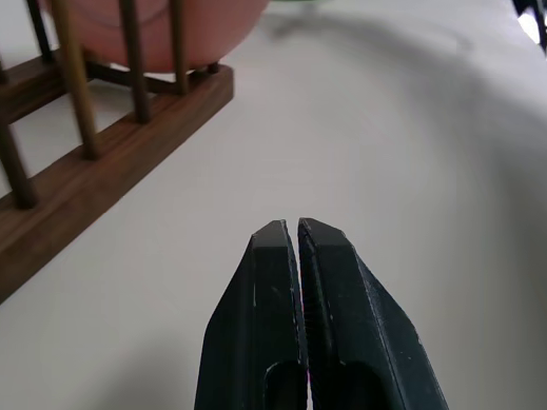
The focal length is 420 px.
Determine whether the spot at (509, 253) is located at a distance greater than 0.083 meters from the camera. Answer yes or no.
yes

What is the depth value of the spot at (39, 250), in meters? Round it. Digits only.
0.16

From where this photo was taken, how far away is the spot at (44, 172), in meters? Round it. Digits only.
0.19

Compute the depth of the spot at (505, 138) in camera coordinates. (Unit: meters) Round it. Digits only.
0.27

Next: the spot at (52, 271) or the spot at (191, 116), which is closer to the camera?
spot at (52, 271)

